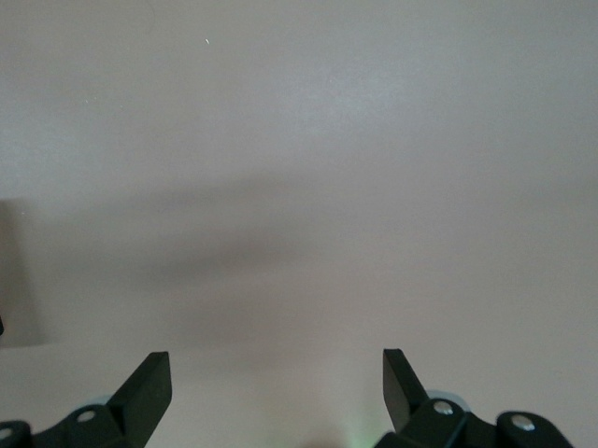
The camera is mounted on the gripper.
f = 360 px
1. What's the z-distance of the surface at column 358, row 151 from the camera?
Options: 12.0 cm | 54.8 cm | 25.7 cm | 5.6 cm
54.8 cm
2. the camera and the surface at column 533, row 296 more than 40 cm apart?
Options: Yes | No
Yes
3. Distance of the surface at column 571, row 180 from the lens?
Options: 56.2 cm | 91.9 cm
56.2 cm
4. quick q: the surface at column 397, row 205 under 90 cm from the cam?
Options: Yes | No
Yes
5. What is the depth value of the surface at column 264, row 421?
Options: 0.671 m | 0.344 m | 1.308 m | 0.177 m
0.671 m
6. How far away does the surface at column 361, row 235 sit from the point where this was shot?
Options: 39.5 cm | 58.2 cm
58.2 cm
